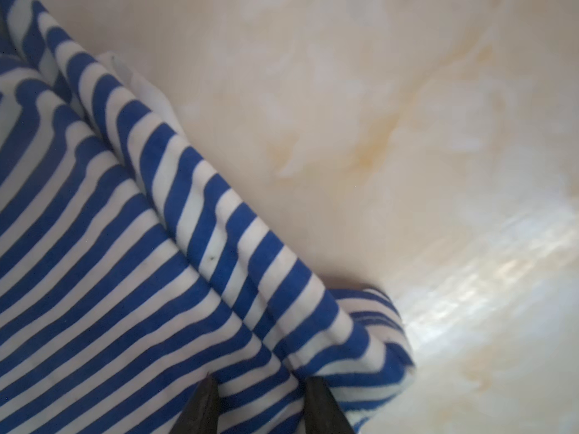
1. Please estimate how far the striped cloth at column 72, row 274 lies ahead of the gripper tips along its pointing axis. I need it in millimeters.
24 mm
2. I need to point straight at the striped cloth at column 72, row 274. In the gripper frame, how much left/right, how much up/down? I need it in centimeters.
6.4 cm left; 3.3 cm up
